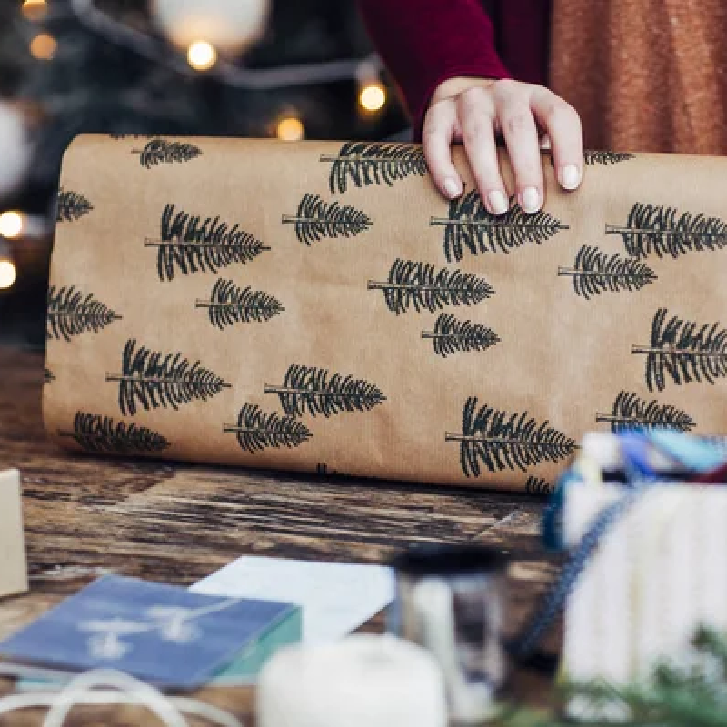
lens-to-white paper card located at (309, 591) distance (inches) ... 36.3
